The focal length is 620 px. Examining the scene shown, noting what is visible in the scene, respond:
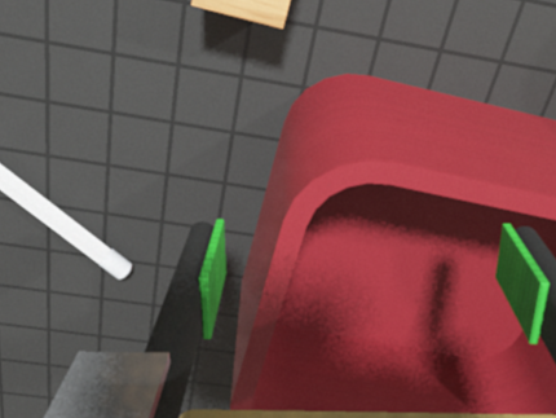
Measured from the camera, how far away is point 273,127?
0.237 metres

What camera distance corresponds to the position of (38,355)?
0.993ft

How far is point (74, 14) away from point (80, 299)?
12.9 centimetres

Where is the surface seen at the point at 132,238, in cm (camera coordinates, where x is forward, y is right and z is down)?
(26.6, -6.1, 1.2)

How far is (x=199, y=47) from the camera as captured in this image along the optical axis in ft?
0.722

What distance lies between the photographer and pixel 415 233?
0.850 ft

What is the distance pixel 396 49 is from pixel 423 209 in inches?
2.68

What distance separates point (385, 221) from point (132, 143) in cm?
10.6

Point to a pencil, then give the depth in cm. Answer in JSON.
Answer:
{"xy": [7, 181], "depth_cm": 24.2}

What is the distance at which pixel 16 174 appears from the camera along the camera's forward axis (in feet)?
0.817

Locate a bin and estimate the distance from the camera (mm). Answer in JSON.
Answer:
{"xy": [429, 260], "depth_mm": 267}

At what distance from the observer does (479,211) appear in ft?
0.830

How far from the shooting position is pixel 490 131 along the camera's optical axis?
0.207 m

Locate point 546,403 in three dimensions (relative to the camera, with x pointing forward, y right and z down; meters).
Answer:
(0.259, 0.112, 0.081)

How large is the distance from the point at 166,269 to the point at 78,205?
46mm

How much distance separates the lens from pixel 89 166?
24.7 cm
